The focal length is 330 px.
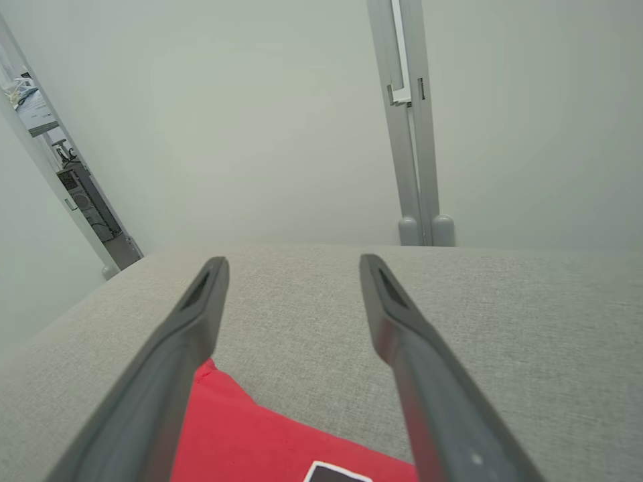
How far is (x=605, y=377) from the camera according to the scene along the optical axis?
216 mm

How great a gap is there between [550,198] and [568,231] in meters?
0.072

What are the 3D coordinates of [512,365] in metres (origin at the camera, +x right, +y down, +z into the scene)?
(0.128, 0.084, 0.236)

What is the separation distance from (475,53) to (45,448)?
0.720 m

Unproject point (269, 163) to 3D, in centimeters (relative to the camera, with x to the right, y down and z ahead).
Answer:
(-12.0, -18.0, 76.9)

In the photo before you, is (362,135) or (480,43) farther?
(362,135)

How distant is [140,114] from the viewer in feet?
2.707

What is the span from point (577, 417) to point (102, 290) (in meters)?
0.595

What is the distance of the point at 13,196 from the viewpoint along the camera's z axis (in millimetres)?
711

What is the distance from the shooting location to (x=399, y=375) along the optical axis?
0.079m

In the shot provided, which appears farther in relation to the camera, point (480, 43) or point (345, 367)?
point (480, 43)

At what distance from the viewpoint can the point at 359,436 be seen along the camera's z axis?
214 mm

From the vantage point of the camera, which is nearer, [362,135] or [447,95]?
[447,95]

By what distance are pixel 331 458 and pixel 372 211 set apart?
60.5cm

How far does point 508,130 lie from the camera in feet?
1.858

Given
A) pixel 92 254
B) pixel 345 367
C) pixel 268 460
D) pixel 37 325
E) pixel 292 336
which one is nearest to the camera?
pixel 268 460

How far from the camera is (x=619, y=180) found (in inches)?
21.62

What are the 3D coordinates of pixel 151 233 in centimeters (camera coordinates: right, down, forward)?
(-59.2, -2.3, 110.1)

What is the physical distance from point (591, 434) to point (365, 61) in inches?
22.75

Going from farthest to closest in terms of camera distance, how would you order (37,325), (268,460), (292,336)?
(37,325)
(292,336)
(268,460)

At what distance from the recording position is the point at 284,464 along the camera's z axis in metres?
0.176

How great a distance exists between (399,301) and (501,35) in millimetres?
567

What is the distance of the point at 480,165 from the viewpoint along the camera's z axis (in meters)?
0.611
